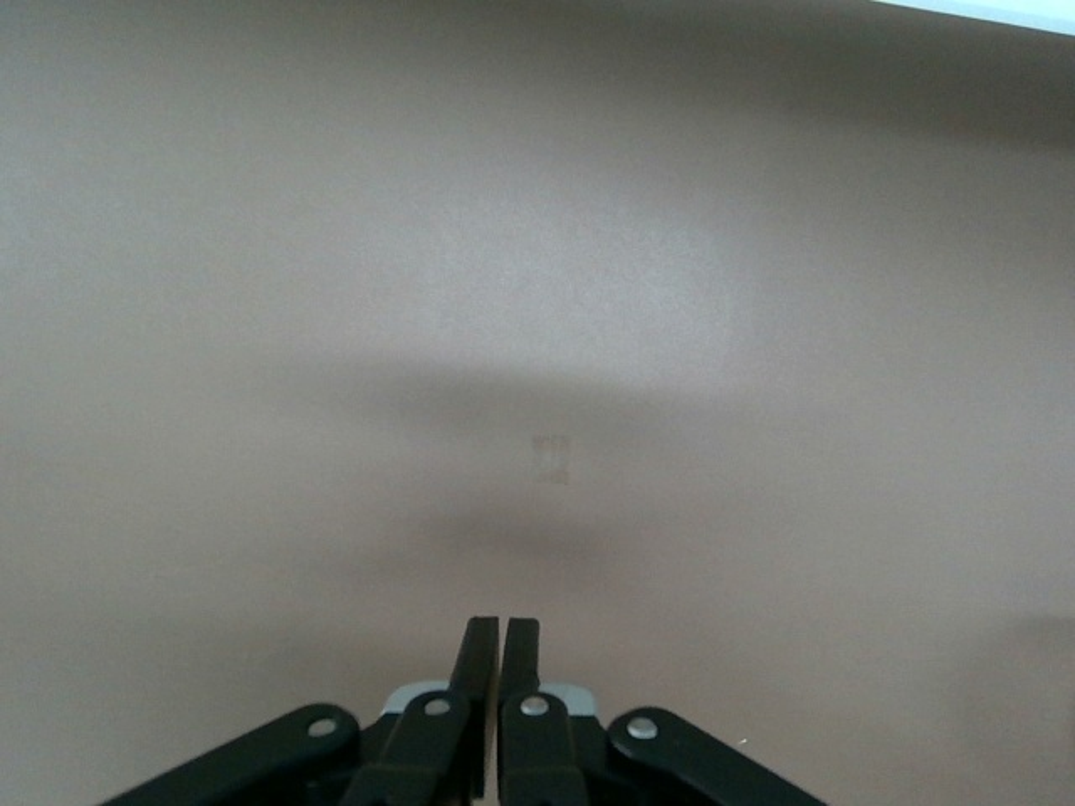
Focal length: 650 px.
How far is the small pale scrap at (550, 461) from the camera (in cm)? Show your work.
Real span: about 2.8 cm
Opposite edges: (550, 435), (550, 482)
Apparent span = 482 - 435 = 47 px
Depth = focal length * real span / apparent span = 650 * 2.8 / 47 = 38.7 cm
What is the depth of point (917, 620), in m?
0.399
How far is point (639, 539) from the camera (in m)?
0.395
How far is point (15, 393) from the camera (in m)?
0.389
